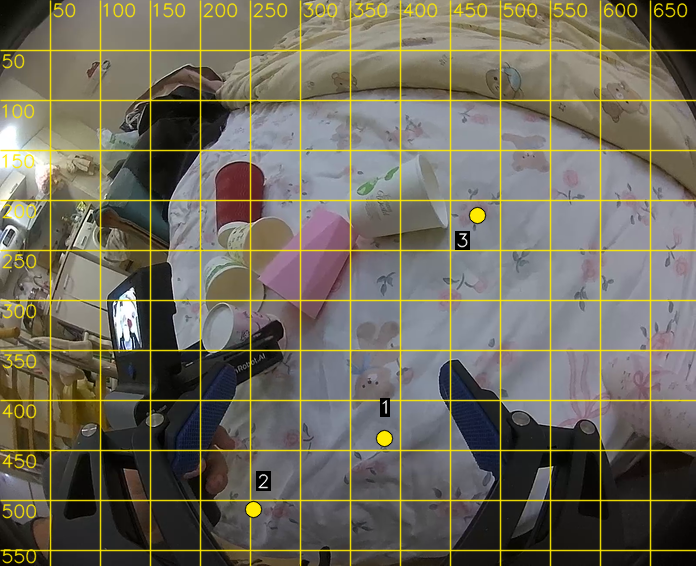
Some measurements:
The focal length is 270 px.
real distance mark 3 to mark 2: 376 mm.
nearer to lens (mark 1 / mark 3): Mark 1.
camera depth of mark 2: 205 mm.
